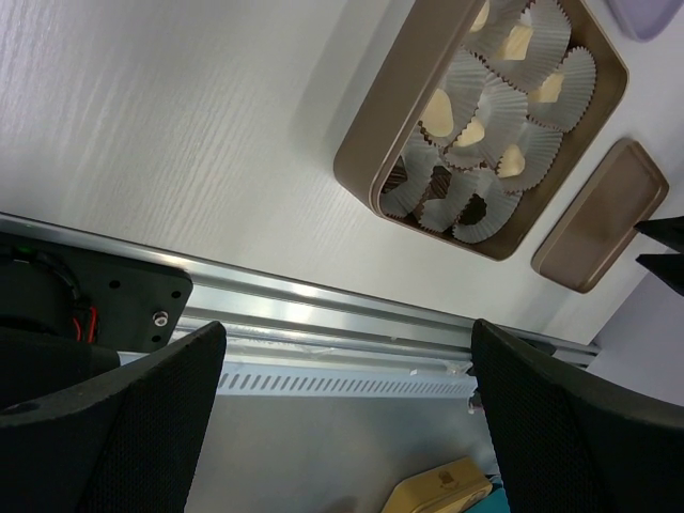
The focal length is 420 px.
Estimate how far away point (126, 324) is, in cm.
29.7
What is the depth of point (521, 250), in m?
0.500
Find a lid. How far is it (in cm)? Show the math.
Location: (599, 219)
Endpoints: (558, 282), (649, 156)
Span in pixels = sqrt((649 - 558)**2 + (282 - 156)**2) = 155 px
Actual span ~ 19.4 cm
Depth = focal length * actual span / span in pixels = 420 * 19.4 / 155 = 52.6 cm
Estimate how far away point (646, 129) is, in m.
0.489
